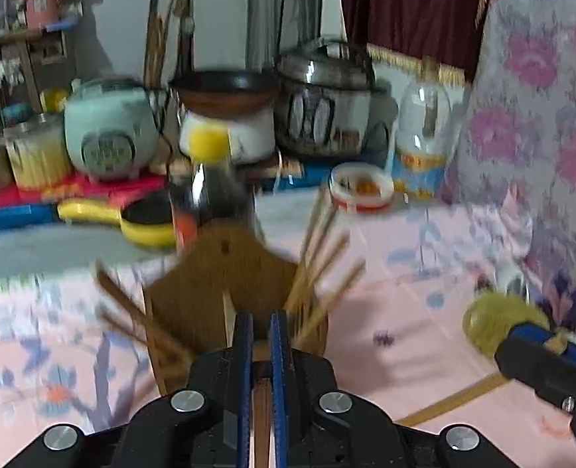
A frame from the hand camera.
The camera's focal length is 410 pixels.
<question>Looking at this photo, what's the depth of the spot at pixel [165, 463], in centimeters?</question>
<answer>6 centimeters</answer>
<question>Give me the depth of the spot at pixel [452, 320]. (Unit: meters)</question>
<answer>0.51 meters</answer>
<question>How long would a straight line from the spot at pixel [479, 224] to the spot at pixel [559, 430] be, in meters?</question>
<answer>0.43 meters</answer>
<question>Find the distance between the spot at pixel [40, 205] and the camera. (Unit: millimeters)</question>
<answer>765 millimeters</answer>
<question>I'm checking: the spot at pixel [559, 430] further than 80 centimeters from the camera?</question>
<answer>No</answer>
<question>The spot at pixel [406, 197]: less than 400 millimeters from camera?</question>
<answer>No</answer>
